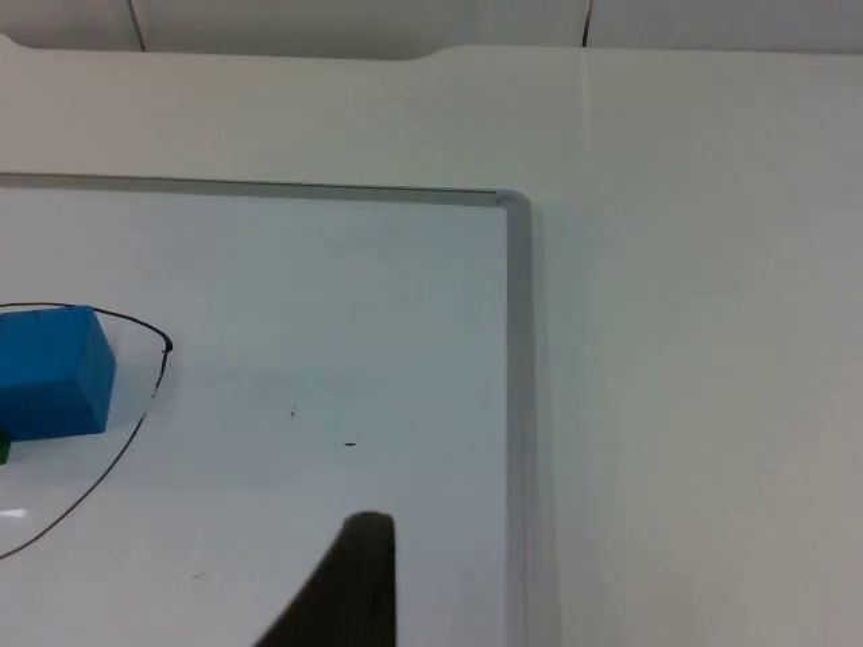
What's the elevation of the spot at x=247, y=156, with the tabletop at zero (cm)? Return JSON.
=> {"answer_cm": 0.0}
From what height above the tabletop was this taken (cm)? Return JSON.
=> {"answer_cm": 37.6}
